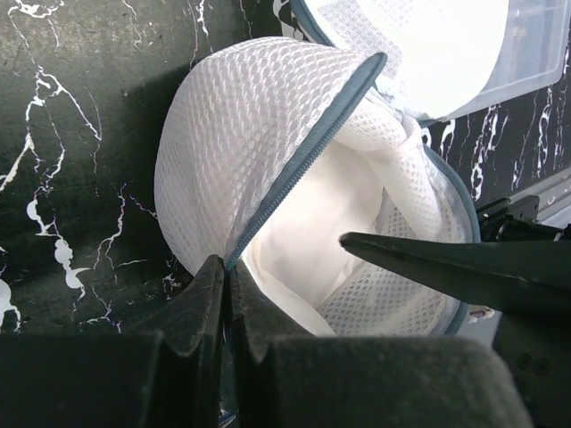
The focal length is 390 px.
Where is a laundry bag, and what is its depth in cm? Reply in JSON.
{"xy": [293, 165], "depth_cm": 12.3}
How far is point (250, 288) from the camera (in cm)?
10.6
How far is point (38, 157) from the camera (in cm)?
18.1
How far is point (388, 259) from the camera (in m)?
0.151
